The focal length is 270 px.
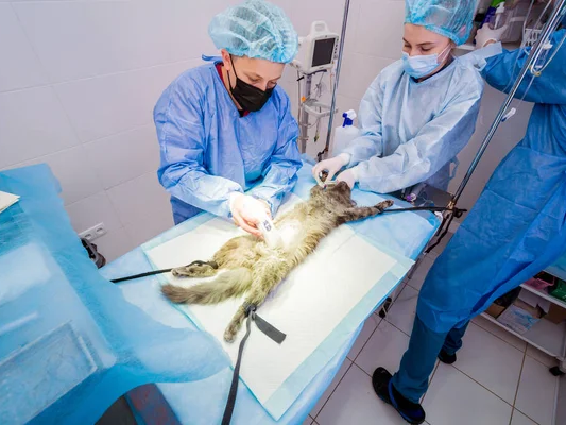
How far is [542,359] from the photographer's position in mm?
2082

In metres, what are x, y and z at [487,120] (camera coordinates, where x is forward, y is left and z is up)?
(2.40, -1.87, 0.84)

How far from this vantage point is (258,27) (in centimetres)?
120

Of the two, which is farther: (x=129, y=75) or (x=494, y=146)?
(x=494, y=146)

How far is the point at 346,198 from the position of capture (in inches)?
61.3

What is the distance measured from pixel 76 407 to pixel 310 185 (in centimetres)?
147

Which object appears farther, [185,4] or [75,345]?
[185,4]

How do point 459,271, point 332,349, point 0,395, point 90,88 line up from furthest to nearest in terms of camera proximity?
1. point 90,88
2. point 459,271
3. point 332,349
4. point 0,395

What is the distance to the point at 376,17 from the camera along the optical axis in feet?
8.21

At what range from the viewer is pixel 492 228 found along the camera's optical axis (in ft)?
4.54

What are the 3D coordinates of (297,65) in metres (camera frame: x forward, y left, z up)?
(2.04, -0.12, 1.11)

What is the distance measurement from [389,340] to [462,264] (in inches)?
44.7

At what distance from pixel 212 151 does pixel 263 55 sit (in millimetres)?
536

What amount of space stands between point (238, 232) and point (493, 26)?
214 centimetres

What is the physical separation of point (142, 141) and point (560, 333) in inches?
147

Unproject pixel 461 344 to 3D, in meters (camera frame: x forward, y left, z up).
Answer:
(2.04, -1.38, -1.02)

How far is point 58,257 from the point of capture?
850mm

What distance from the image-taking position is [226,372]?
34.7 inches

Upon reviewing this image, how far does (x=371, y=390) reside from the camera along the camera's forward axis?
6.50 feet

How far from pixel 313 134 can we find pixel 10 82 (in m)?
2.73

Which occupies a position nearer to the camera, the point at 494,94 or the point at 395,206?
the point at 395,206

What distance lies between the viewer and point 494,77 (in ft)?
4.83

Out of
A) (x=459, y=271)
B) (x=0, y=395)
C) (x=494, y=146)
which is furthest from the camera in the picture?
(x=494, y=146)
